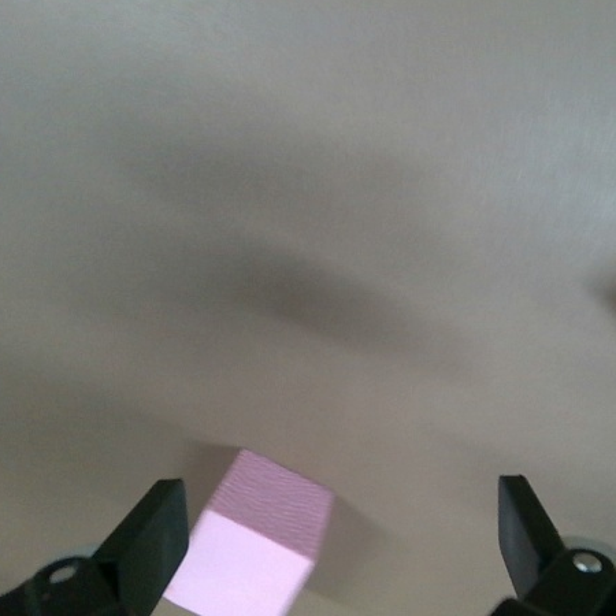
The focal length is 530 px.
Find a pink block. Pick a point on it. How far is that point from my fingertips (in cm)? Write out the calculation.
Where the fingertips would meet: pixel (343, 482), depth ~ 16.4 cm
Pink block: pixel (260, 527), depth ~ 26.4 cm
Ahead = object depth - fingertip depth = 26.4 - 16.4 = 10.0 cm
Right of the fingertips ~ -4.8 cm
Down from the fingertips ~ 6.0 cm
Straight-line distance = sqrt(ahead**2 + right**2 + down**2) = sqrt(10.0**2 + (-4.8)**2 + 6.0**2) = 12.6 cm
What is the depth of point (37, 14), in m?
0.269
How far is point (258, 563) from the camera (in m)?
0.260
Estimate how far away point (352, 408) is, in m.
0.304
